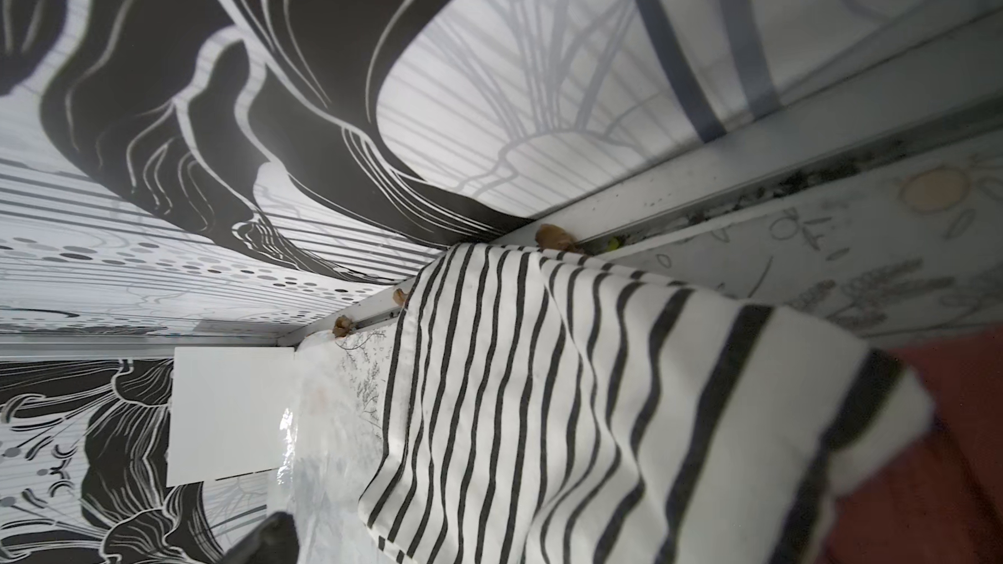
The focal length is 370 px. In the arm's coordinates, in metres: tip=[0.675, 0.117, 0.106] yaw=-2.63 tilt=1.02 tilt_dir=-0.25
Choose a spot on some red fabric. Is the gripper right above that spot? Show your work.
Red fabric: at (915, 563)
Where the gripper would land: (634, 483)
Error right in the picture: about 0.071 m
Error up in the picture: about 0.002 m
Picture right, in the arm's axes = (cos(yaw), sin(yaw)) = (cos(-2.63), sin(-2.63)) = (-0.872, -0.490)
Picture up, in the arm's axes = (-sin(yaw), cos(yaw)) = (0.490, -0.872)
Move = error right * picture right + error up * picture up = 0.071 * (-0.872, -0.490) + 0.002 * (0.490, -0.872) = (-0.061, -0.037) m
New position = tip + move = (0.675, 0.117) + (-0.061, -0.037) = (0.614, 0.080) m
Length of the move = sqrt((-0.061)^2 + (-0.037)^2) = 0.071 m
Lined up (within 0.02 m)? 0.071 >= 0.02, so no
